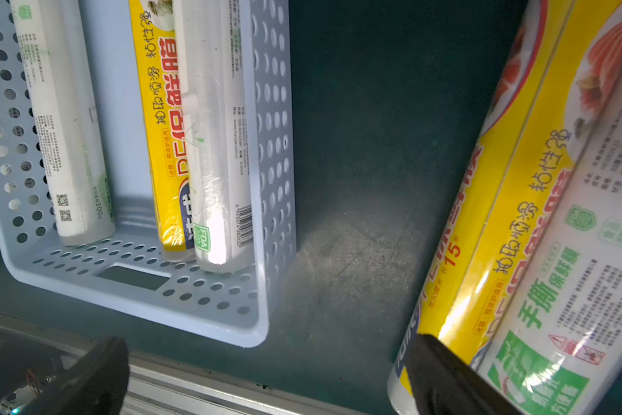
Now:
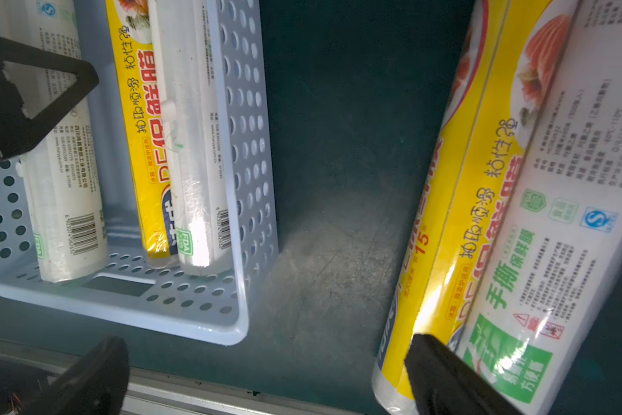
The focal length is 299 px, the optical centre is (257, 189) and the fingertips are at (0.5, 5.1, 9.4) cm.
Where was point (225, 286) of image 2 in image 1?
[242, 284]
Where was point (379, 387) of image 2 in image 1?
[396, 395]
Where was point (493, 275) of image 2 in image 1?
[528, 293]
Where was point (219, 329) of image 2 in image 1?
[238, 331]
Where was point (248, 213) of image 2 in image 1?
[270, 214]
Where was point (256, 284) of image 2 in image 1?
[274, 284]
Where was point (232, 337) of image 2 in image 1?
[251, 340]
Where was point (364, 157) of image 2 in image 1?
[392, 159]
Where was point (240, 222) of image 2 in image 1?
[263, 224]
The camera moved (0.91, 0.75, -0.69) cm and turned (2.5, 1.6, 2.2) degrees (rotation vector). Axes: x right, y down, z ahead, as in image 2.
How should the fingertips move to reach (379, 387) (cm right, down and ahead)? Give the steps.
In image 1: (396, 395)
Lens distortion: small
Without the rotation = (396, 395) rotated by (-2.5, -1.6, -2.2) degrees = (398, 406)
Disparity in x = 398 - 379 = 19 px
Pixels from centre = 398 - 257 = 141 px
Depth = (focal length · move right - pixels from centre · move ahead) / disparity = (299 · 0.91 - 141 · (-0.69)) / 19 = (272.09 - (-97.29)) / 19 = 369.38 / 19 = 19.4 cm
Right of the camera ≈ 7.9 cm
Down from the camera ≈ 12.0 cm
From the fingertips = (right, down, depth) - fingertips = (7.9, 12.0, 19.4) - (0.5, 5.1, 9.4) = (7.4, 6.9, 10.0) cm
Would closing now pinch that exact spot? no
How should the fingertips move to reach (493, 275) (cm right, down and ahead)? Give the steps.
In image 1: (528, 293)
Lens distortion: small
Without the rotation = (528, 293) rotated by (-2.5, -1.6, -2.2) degrees = (521, 295)
Disparity in x = 521 - 493 = 28 px
Pixels from centre = 521 - 257 = 264 px
Depth = (focal length · move right - pixels from centre · move ahead) / disparity = (299 · 0.91 - 264 · (-0.69)) / 28 = (272.09 - (-182.16)) / 28 = 454.25 / 28 = 16.2 cm
Right of the camera ≈ 12.8 cm
Down from the camera ≈ 4.4 cm
From the fingertips = (right, down, depth) - fingertips = (12.8, 4.4, 16.2) - (0.5, 5.1, 9.4) = (12.3, -0.7, 6.8) cm
Would closing now pinch that exact spot? no
